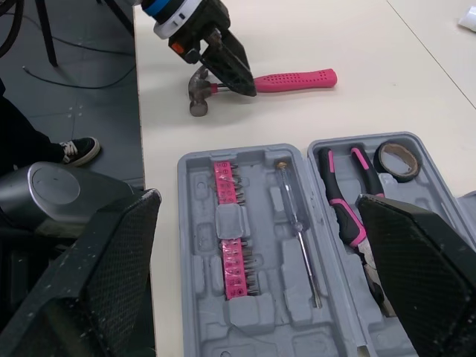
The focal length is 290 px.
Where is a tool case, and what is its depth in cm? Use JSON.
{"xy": [275, 323], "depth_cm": 21.8}
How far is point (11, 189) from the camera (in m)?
0.319
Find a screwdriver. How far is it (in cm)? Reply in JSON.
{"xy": [286, 191], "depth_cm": 27.5}
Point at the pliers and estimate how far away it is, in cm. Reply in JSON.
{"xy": [352, 233], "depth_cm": 25.0}
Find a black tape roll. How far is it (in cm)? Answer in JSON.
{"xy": [390, 148], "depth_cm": 29.9}
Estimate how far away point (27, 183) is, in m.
0.322
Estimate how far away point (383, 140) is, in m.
0.300
